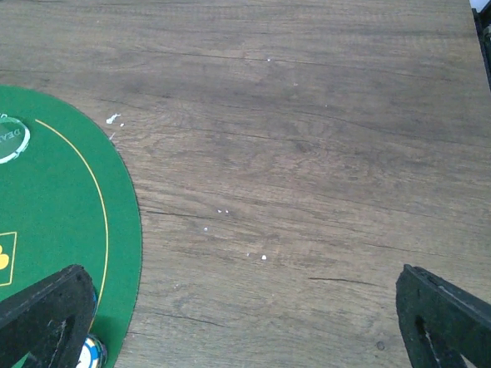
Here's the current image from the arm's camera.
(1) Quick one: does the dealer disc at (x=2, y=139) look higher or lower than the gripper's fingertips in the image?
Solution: The dealer disc at (x=2, y=139) is higher in the image.
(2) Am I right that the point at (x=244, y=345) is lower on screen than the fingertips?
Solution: Yes.
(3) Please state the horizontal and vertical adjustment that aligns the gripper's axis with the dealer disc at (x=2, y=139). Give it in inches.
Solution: It's 11.8 inches left and 2.5 inches down.
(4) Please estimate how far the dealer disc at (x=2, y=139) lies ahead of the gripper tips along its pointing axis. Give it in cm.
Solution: Roughly 29.8 centimetres.
